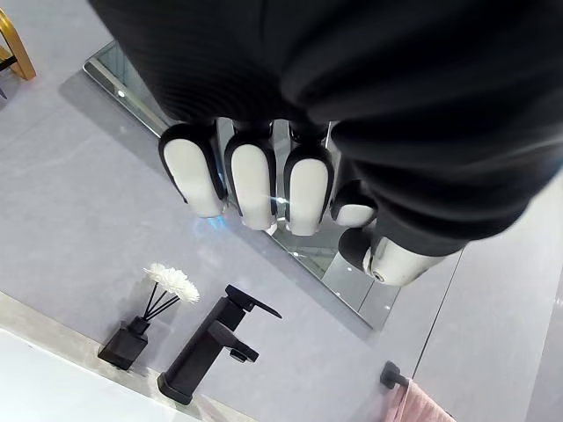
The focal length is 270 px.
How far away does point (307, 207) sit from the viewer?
112 mm

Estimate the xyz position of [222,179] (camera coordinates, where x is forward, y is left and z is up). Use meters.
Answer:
(0.112, 0.029, 0.018)

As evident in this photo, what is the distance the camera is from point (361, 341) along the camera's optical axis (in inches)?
25.00

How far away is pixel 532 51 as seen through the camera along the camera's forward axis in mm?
38

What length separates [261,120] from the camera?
0.261 feet

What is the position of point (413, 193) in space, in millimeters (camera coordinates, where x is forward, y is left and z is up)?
(63, -29, 7)

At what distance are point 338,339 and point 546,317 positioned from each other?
3.820 ft

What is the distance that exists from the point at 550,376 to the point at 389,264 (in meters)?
1.534

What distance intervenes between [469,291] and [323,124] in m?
1.058

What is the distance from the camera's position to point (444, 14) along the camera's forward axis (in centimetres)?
3.8

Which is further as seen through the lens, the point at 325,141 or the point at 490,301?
the point at 490,301

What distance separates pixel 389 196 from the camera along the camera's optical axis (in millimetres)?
68

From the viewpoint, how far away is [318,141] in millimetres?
95

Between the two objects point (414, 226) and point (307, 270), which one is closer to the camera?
point (414, 226)

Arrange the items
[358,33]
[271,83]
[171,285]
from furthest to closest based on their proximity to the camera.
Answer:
[171,285] → [271,83] → [358,33]

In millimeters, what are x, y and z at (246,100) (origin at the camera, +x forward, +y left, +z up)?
(72, 12, 33)

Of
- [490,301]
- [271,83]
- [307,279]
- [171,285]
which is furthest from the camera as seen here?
[490,301]

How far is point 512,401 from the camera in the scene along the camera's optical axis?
100.8 cm

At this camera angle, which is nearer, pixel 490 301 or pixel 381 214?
pixel 381 214

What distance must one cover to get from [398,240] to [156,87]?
8.2 centimetres

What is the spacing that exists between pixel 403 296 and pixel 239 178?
2.463ft

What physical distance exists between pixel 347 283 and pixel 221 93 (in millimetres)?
597

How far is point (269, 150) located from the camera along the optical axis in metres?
0.098
